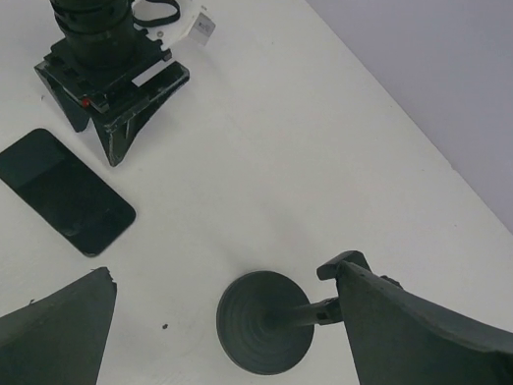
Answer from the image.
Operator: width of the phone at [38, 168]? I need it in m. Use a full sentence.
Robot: A gripper closing on the phone at [38, 168] needs an opening of about 0.07 metres.
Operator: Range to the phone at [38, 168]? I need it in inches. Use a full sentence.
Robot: The phone at [38, 168] appears at a camera distance of 16 inches.
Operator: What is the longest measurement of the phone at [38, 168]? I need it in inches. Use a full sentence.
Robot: A ruler laid along the phone at [38, 168] would read about 6 inches.
